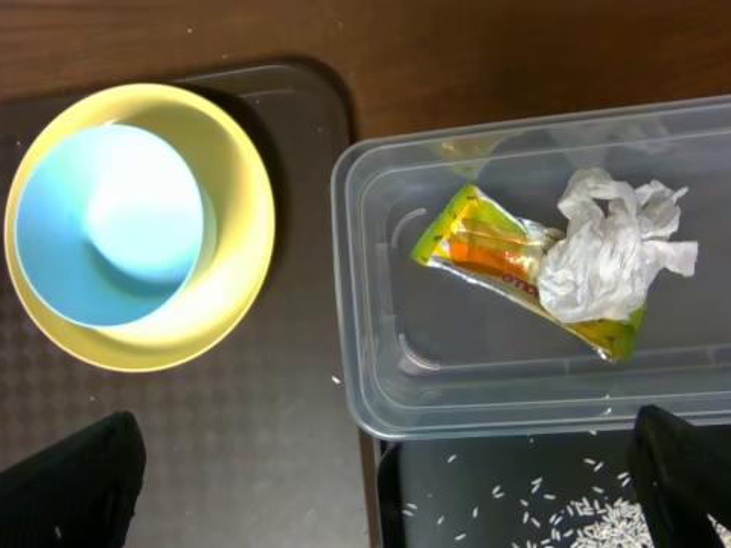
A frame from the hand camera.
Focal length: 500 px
If you measured straight from the spot at pixel x=369, y=381 to the spot at pixel x=331, y=84 with a ruler, what would you get? In cm, please. Roughly is fine.
Answer:
20
Tell me which of the spot at pixel x=331, y=84 and the spot at pixel x=369, y=381 sits nearer to the lens.
Answer:
spot at pixel x=369, y=381
In this picture, how far from the camera is the spot at pixel x=87, y=156? In cm, please. Roughly is fine.
Answer:
32
What's the camera depth reading for the spot at pixel x=114, y=430? In cm, please. Roughly is fine.
Answer:
9
